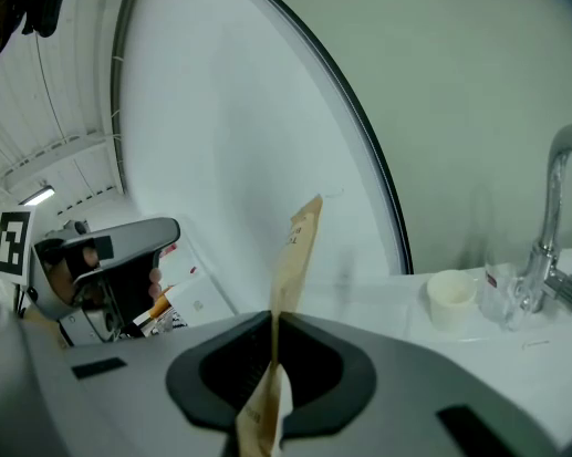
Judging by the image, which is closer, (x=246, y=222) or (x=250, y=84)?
(x=250, y=84)

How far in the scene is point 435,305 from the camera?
183 millimetres

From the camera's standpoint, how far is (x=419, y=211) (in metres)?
0.331

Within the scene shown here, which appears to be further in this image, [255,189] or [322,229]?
[255,189]

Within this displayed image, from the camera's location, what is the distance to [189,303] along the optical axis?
79.5 centimetres

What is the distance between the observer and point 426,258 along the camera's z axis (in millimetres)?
361

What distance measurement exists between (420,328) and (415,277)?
0.102 metres

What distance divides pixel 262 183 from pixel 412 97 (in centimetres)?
38.2

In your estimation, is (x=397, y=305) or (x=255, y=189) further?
(x=255, y=189)

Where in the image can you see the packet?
(294,251)

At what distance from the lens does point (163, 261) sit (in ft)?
2.509

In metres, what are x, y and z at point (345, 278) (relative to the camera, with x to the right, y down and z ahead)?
(0.142, 0.118, 0.373)

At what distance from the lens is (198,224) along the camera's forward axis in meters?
0.728

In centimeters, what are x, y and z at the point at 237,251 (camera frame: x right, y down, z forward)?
(-18.7, 8.9, 62.1)

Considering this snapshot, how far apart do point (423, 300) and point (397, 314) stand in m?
0.052

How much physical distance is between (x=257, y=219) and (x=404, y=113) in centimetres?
44.2

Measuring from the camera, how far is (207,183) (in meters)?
0.531

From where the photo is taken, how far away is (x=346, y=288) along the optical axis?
0.349 meters
